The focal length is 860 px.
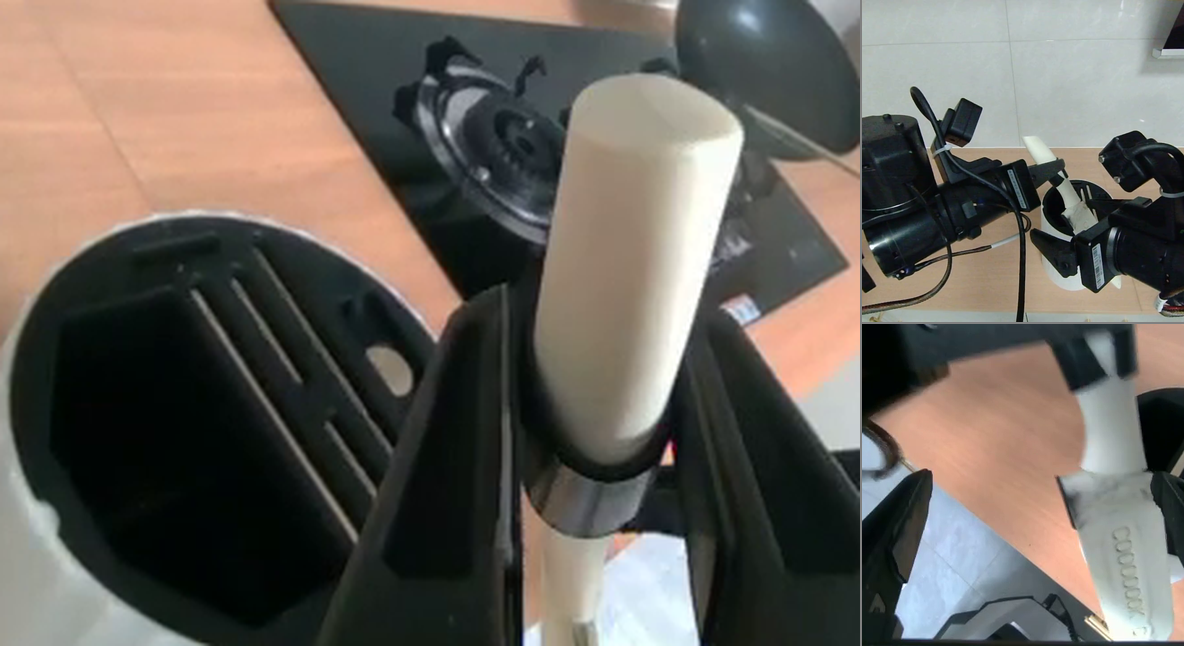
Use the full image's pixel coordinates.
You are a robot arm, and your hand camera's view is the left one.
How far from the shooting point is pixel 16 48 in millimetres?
528

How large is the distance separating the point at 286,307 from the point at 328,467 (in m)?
0.052

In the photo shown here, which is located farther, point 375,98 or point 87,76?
point 375,98

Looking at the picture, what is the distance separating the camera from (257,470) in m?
0.229

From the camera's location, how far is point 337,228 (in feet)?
1.983

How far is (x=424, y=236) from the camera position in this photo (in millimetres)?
655

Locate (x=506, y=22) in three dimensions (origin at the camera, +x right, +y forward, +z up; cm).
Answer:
(8.1, 88.1, 31.1)

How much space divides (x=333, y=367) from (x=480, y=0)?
0.725m

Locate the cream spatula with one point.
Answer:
(628, 220)

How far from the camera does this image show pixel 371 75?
721mm

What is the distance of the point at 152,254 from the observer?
0.795 ft

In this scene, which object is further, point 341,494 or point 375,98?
point 375,98

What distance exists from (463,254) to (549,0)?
0.455m

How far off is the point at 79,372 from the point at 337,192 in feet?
1.396

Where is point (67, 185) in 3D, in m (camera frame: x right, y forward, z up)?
(-0.201, 0.497, 0.077)

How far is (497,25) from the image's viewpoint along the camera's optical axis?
34.29 inches

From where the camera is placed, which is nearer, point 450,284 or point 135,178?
point 135,178

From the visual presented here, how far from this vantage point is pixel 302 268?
0.272 metres
